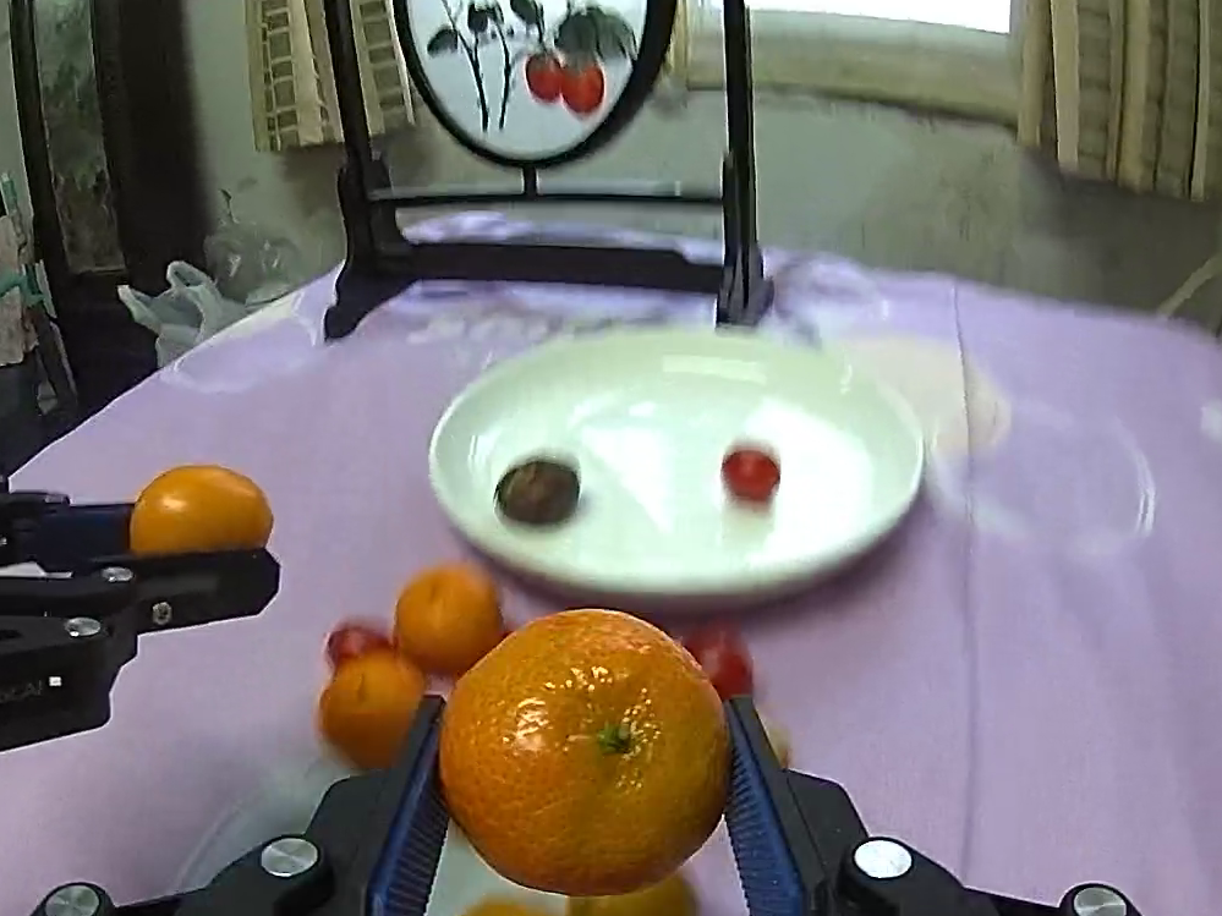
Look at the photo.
How wide is the orange @ (x=587, y=731), for grasping purposes?
Answer:
4 centimeters.
ok so the white plate @ (x=648, y=412) and the orange @ (x=587, y=731), which one is further away from the camera in this shot
Answer:
The white plate.
